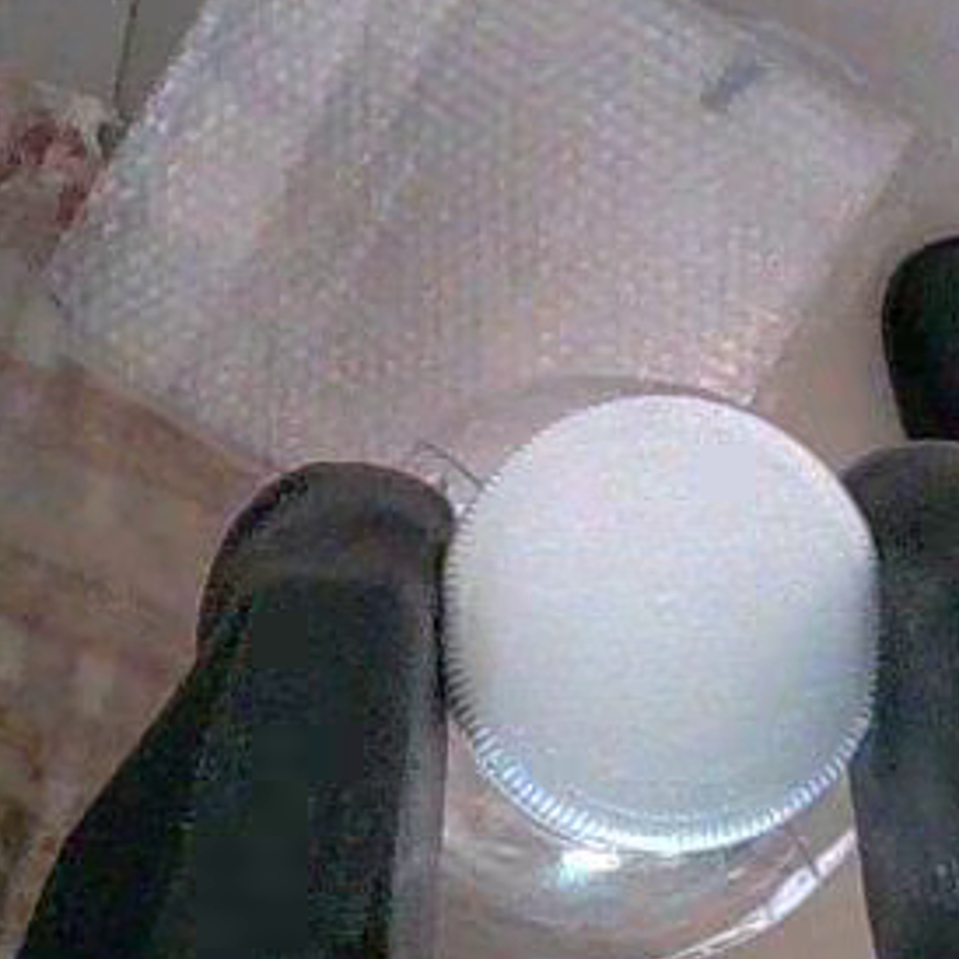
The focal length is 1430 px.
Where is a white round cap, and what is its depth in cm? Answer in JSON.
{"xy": [659, 568], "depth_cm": 8.9}
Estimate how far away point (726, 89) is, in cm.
60.8
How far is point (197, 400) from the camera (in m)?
0.69
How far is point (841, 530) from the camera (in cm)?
9.1
